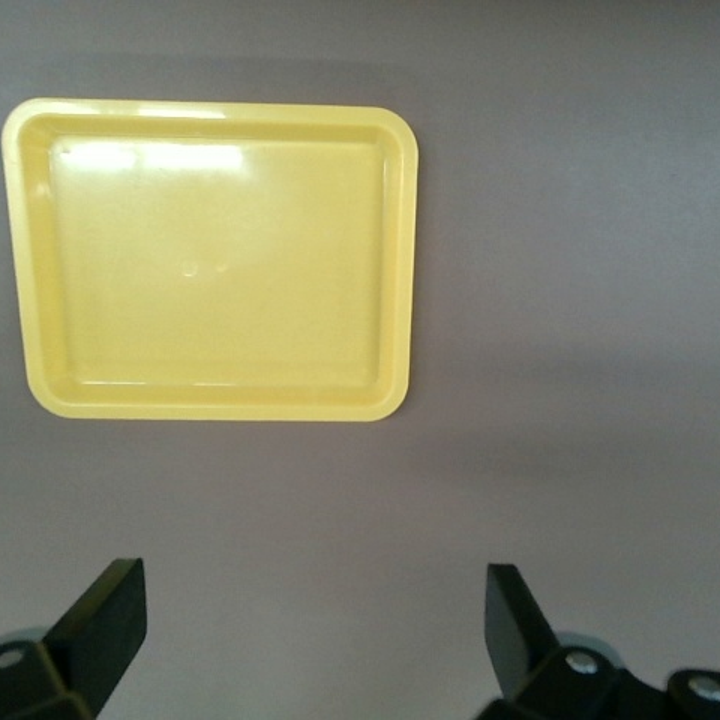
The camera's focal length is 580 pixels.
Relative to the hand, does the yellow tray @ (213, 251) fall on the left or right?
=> left
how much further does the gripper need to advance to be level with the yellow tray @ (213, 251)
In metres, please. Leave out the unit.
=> 0.366
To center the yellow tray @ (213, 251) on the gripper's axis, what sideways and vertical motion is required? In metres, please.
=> left by 0.114, then up by 0.117
